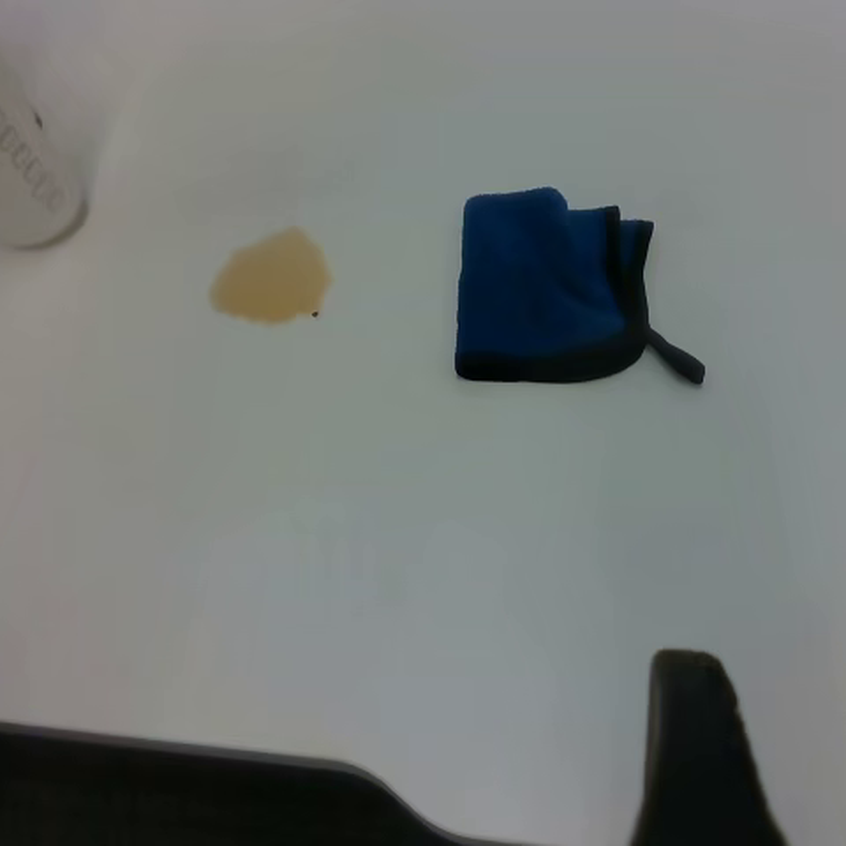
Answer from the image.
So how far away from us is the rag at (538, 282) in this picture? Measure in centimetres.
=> 59.3 centimetres.
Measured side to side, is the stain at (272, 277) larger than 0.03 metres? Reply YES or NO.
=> YES.
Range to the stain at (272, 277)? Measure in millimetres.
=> 615 millimetres.
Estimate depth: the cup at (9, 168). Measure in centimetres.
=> 57.5 centimetres.
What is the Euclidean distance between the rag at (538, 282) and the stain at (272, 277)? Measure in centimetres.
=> 15.3 centimetres.
